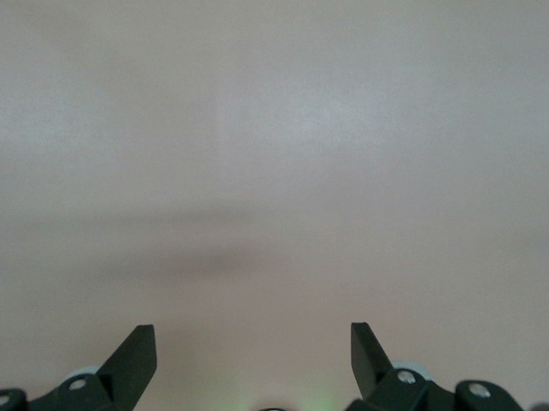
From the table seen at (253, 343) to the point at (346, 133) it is 46.1 cm.
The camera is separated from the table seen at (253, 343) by 68.2 cm.
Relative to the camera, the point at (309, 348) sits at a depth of 68.7 cm.
